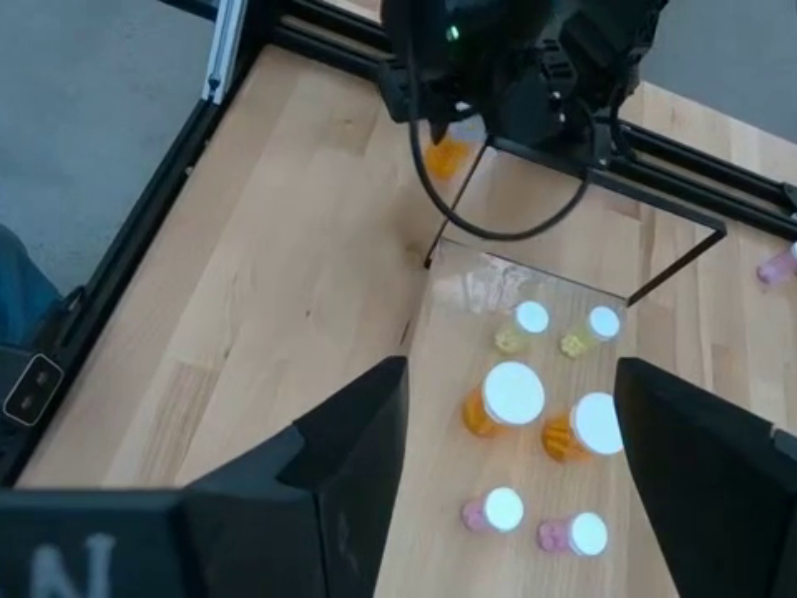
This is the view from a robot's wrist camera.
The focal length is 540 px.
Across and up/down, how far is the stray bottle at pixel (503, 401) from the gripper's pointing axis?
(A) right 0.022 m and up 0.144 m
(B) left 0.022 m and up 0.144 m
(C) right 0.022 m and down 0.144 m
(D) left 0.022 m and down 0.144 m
(C)

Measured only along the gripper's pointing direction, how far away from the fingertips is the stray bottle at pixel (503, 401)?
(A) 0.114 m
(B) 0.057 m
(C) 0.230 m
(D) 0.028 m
(C)

